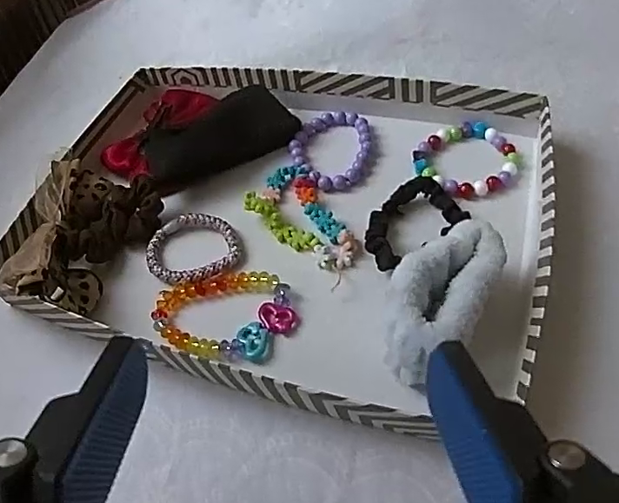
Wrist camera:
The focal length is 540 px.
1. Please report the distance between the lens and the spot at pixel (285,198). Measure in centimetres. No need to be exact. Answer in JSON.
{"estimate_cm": 35}
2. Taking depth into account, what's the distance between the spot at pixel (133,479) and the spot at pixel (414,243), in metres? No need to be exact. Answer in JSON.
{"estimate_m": 0.21}
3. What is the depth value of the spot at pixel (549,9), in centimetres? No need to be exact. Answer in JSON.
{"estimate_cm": 39}
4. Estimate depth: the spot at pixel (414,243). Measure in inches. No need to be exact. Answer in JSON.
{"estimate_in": 12}
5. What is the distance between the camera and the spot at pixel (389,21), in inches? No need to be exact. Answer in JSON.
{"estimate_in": 16}
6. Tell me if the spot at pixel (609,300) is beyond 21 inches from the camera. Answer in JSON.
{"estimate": false}
